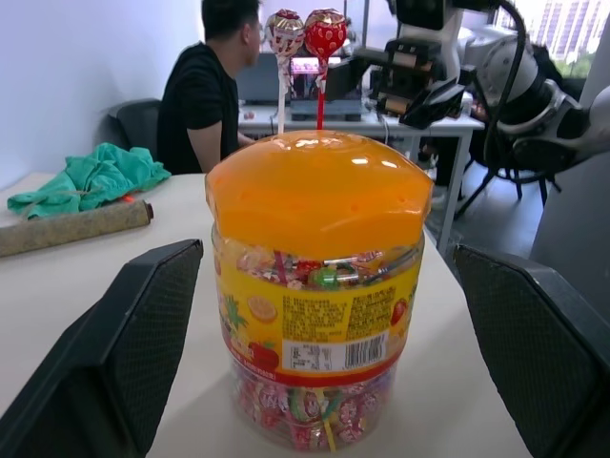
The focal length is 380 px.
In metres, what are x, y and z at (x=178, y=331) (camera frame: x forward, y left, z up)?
(0.084, 0.027, -0.022)

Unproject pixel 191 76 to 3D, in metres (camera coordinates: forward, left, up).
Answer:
(1.050, 0.305, 0.425)

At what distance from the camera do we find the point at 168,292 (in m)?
0.08

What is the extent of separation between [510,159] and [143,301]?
0.44 m

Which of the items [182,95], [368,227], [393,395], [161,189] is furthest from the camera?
[182,95]

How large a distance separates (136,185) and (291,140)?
1.940 feet

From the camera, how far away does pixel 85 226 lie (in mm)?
540

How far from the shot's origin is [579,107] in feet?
1.20

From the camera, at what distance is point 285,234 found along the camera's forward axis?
174 mm

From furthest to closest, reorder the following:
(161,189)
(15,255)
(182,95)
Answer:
1. (182,95)
2. (161,189)
3. (15,255)

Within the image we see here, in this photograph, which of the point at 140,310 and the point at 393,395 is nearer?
the point at 140,310

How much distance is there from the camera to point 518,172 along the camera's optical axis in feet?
1.39

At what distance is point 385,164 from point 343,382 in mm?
126

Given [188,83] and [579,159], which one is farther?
[188,83]

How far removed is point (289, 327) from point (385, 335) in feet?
0.19

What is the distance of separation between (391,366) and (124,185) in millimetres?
625

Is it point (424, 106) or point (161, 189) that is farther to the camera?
point (161, 189)

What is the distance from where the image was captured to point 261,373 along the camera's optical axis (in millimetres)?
226

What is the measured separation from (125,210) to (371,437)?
1.536 feet

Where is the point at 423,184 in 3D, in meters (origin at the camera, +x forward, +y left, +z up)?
(0.195, -0.063, 0.023)

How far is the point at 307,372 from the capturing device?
0.21 meters

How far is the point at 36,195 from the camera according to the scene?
2.062 feet

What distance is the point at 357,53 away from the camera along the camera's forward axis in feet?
1.15
